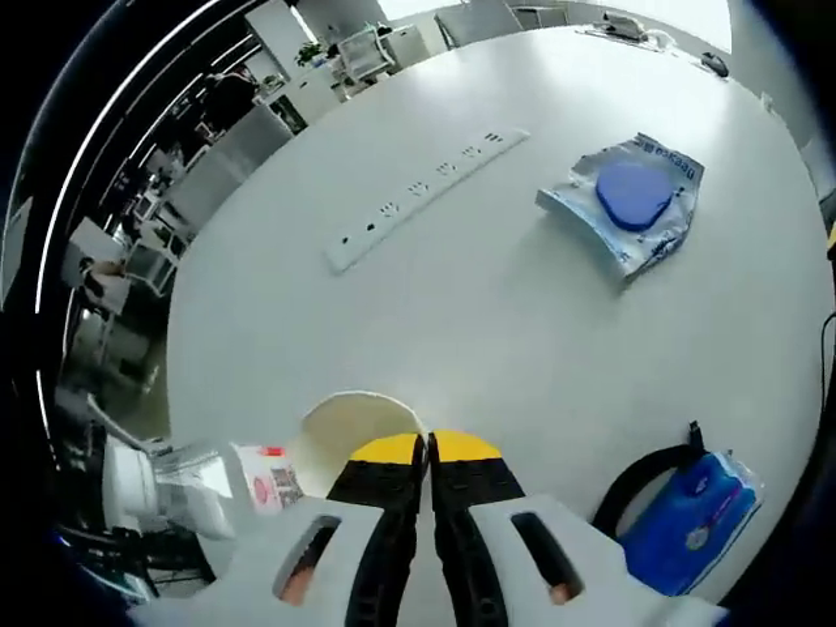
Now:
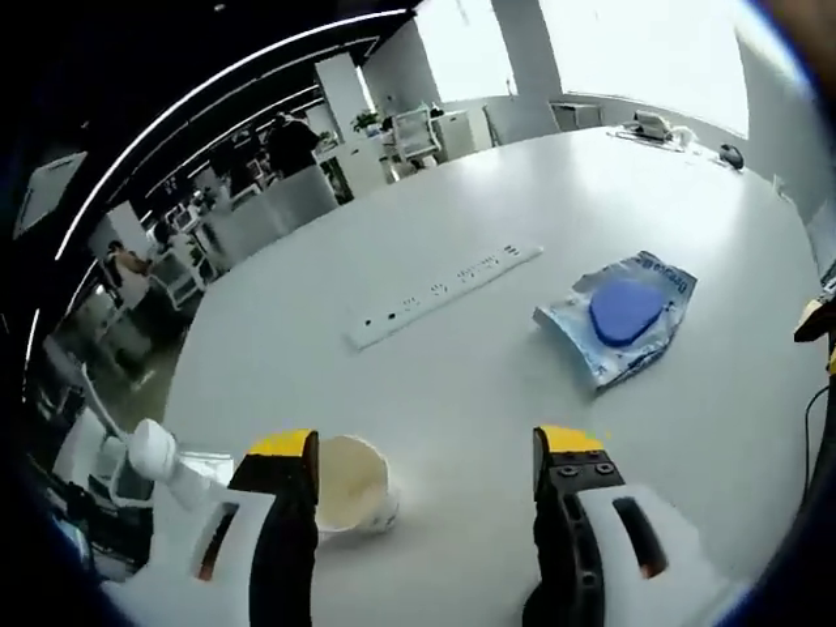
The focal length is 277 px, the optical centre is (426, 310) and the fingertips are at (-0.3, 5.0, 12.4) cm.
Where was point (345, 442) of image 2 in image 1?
[352, 399]
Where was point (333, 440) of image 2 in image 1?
[335, 399]
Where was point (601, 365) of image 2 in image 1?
[624, 252]
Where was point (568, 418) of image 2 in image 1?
[599, 314]
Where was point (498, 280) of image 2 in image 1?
[483, 169]
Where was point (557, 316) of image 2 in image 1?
[564, 200]
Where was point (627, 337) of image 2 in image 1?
[644, 222]
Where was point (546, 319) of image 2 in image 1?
[554, 203]
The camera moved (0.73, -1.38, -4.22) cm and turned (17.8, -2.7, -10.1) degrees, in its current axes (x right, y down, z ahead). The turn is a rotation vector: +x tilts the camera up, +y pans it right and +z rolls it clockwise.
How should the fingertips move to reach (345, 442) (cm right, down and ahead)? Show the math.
Match in image 1: (352, 399)
Lens distortion: too large to triangulate
Depth ~ 15.8 cm
Right of the camera ~ -5.2 cm
Down from the camera ~ 8.5 cm
From the fingertips = (right, down, depth) - fingertips = (-5.2, 8.5, 15.8) - (-0.3, 5.0, 12.4) = (-4.9, 3.5, 3.4) cm
Would the fingertips close on that exact spot? no
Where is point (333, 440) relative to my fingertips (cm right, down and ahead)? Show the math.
Match in image 1: (335, 399)
Lens distortion: too large to triangulate
Depth ~ 16.0 cm
Right of the camera ~ -6.1 cm
Down from the camera ~ 8.6 cm
From the fingertips = (right, down, depth) - fingertips = (-6.1, 8.6, 16.0) - (-0.3, 5.0, 12.4) = (-5.8, 3.6, 3.6) cm
Would the fingertips close on that exact spot? no
